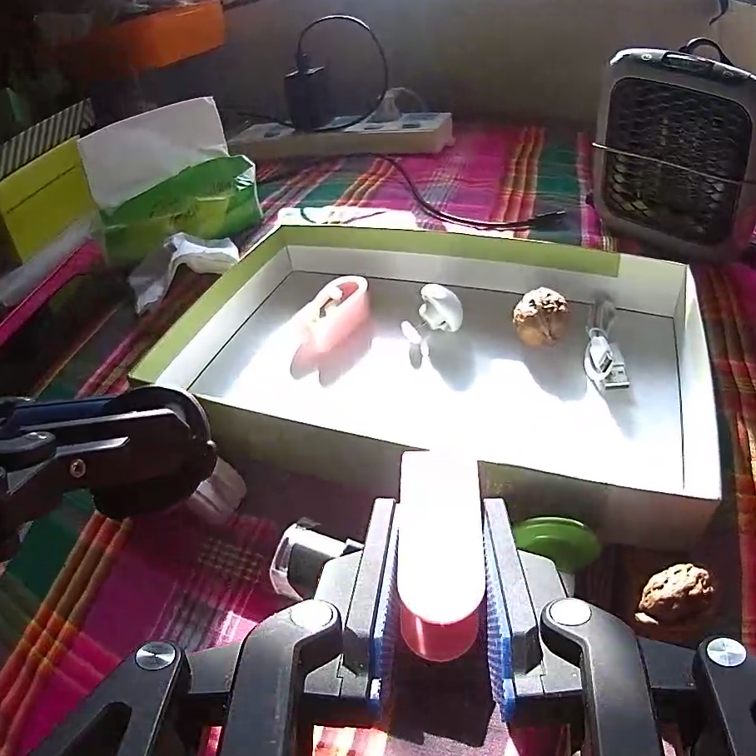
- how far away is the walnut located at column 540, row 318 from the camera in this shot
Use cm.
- Approx. 23.4 cm.
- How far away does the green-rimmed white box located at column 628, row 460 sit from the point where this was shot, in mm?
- Approx. 196 mm.
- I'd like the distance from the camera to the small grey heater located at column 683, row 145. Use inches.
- Approx. 10.2 in.
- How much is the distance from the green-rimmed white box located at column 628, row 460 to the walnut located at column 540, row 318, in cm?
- Approx. 7.8 cm.
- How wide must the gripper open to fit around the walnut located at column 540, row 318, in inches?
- Approx. 1.1 in.
